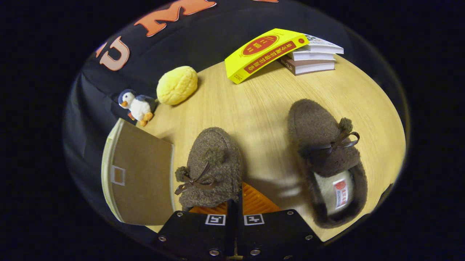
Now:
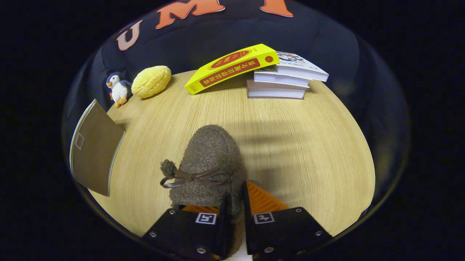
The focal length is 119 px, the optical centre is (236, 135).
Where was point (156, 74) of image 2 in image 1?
[184, 75]
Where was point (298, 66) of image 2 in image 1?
[320, 44]
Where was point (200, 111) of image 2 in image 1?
[261, 96]
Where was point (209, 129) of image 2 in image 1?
[301, 105]
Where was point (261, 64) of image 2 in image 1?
[296, 45]
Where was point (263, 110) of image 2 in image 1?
[316, 84]
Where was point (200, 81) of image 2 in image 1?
[245, 68]
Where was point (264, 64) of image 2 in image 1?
[299, 45]
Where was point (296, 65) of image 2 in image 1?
[318, 43]
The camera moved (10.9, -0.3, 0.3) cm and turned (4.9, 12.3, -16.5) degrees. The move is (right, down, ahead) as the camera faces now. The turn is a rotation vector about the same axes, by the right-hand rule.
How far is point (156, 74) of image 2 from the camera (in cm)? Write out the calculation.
In image 1: (184, 75)
Lens distortion: too large to triangulate
Estimated depth ≈ 29.0 cm
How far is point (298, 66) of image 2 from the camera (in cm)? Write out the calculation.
In image 1: (320, 44)
Lens distortion: too large to triangulate
Estimated depth ≈ 22.7 cm
